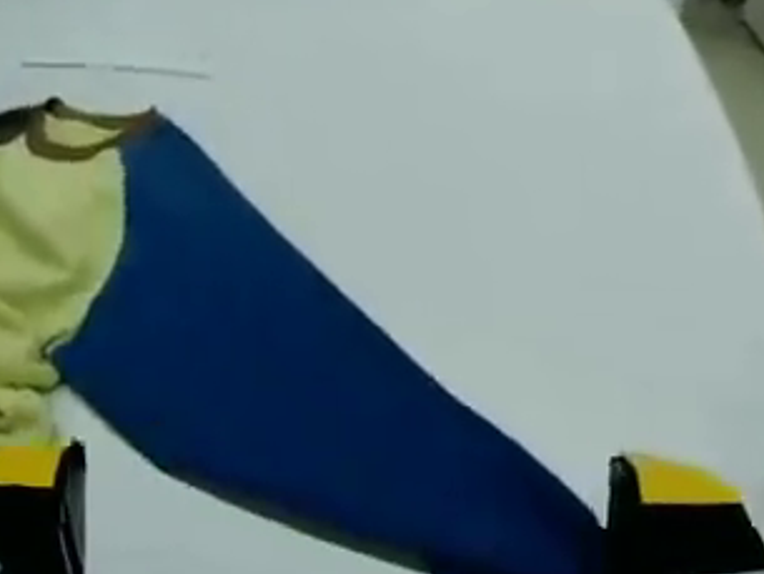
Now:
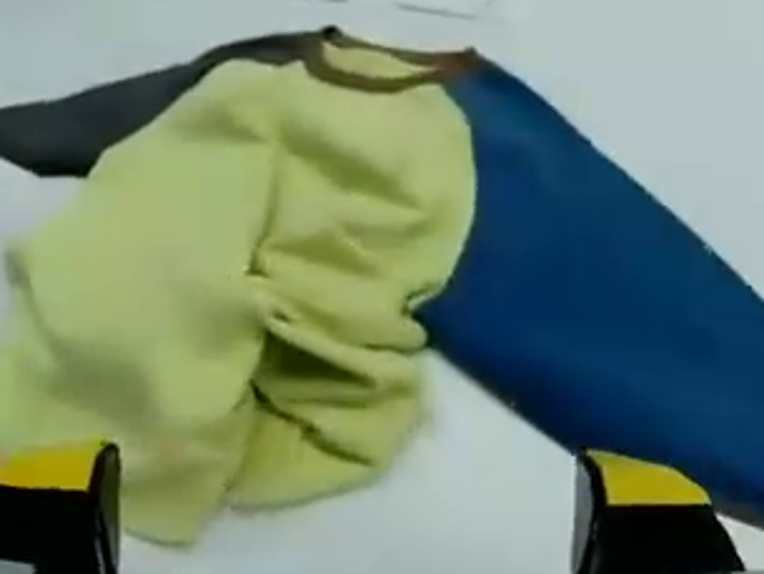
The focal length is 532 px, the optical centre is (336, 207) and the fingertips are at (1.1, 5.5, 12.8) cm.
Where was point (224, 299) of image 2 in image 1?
out of view
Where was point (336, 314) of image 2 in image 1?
out of view
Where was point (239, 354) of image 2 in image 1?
out of view
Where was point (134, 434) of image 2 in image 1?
out of view
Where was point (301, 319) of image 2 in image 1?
out of view
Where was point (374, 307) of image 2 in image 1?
[11, 355]
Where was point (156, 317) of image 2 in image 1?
out of view
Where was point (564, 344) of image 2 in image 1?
[165, 382]
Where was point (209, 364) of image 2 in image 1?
out of view
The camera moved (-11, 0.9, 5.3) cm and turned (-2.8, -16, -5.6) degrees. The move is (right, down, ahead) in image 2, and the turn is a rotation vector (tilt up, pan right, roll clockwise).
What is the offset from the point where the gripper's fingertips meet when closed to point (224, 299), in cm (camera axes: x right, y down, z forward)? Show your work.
Same point in image 1: out of view, so can't triangulate
Depth ≈ 18.7 cm
Right of the camera ≈ -4.1 cm
Down from the camera ≈ 3.3 cm
From the fingertips = (right, down, depth) − fingertips = (-4.1, 3.3, 18.7) − (1.1, 5.5, 12.8) = (-5.2, -2.2, 5.9) cm
Is that point where the fingertips would close? no
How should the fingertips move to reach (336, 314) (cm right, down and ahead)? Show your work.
Same point in image 1: out of view, so can't triangulate
Depth ≈ 19.7 cm
Right of the camera = (x − centre x) × depth / focal length = (336 − 336) × 19.7 / 532 = 0.0 cm
Down from the camera = (y − centre y) × depth / focal length = (314 − 207) × 19.7 / 532 = 4.0 cm
From the fingertips = (right, down, depth) − fingertips = (0.0, 4.0, 19.7) − (1.1, 5.5, 12.8) = (-1.1, -1.5, 6.9) cm
Is that point where the fingertips would close? no
